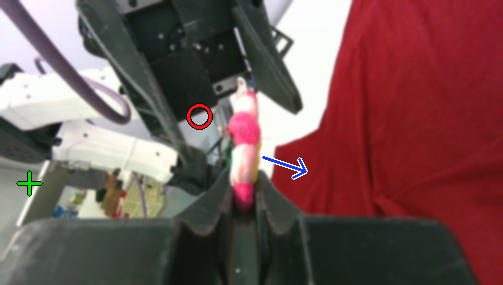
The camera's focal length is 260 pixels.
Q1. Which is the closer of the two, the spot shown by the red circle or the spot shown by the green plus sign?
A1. spot shown by the red circle

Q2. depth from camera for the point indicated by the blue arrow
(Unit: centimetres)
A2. 41.2

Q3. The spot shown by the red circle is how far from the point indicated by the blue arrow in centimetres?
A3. 48.4

